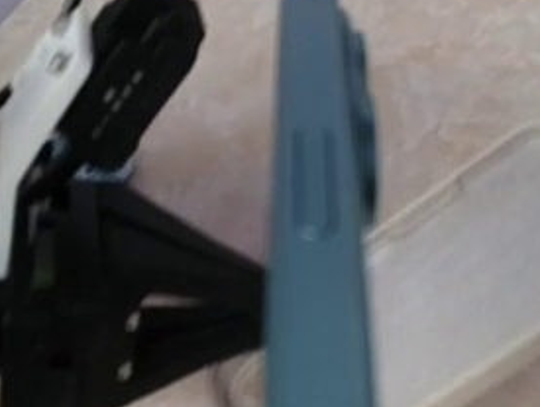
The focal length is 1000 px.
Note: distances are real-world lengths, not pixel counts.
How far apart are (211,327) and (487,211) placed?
4.02 inches

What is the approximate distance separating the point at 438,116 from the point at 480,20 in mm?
67

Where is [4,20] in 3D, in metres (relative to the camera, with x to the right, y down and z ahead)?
(-0.219, -0.149, 0.803)

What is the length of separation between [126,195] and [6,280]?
0.179 ft

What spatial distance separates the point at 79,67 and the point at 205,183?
263 mm

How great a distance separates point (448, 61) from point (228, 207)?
0.13 metres

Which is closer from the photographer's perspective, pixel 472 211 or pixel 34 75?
pixel 34 75

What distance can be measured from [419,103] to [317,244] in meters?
0.41

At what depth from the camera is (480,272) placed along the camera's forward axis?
31.7 centimetres

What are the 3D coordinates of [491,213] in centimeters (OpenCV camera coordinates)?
(7.4, 0.3, 32.8)

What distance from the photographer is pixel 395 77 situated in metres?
0.51

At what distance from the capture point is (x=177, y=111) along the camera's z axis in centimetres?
58.7

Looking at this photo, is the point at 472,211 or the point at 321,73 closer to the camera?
the point at 321,73

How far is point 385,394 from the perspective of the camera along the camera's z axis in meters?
0.31

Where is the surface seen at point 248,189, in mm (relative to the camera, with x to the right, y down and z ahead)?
(-11, -7, 509)

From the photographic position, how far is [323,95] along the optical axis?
102mm

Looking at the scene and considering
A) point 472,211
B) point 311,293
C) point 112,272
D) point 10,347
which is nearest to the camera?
point 311,293

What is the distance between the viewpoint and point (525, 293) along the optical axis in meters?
0.30

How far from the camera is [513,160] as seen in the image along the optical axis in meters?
0.34

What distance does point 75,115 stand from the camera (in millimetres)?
277

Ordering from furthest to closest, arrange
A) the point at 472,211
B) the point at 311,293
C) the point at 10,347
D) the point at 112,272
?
the point at 472,211 → the point at 112,272 → the point at 10,347 → the point at 311,293

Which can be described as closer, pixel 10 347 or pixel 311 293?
pixel 311 293

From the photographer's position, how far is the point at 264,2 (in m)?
0.62
